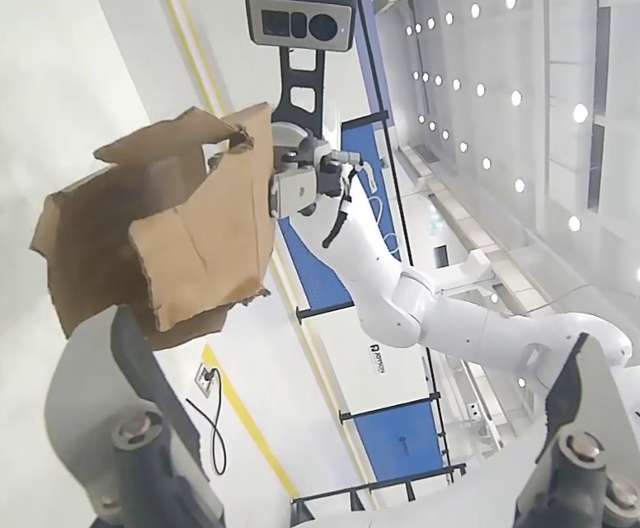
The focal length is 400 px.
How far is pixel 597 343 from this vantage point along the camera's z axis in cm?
10.0

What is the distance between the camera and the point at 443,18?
6.866 metres

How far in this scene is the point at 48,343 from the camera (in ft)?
1.120

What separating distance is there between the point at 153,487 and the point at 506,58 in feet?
22.737

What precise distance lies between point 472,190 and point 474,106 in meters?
1.399

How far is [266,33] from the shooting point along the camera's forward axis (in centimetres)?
27.1

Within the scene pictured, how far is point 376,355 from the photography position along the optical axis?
12.272 ft

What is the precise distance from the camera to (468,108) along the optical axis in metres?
6.966

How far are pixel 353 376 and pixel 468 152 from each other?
16.958 feet

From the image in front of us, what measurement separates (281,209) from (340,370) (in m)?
3.767

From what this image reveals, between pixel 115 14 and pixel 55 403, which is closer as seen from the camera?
pixel 55 403

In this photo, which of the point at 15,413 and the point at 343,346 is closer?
the point at 15,413

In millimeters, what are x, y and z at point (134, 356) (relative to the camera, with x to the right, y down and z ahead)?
(-44, 22, 95)

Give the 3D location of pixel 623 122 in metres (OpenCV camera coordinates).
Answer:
(3.230, -1.545, 3.997)

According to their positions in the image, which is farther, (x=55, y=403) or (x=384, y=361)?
(x=384, y=361)

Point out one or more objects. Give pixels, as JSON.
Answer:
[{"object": "carton", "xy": [166, 238]}]

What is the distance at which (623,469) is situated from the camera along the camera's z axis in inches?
2.70

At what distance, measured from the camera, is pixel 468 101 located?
6925mm
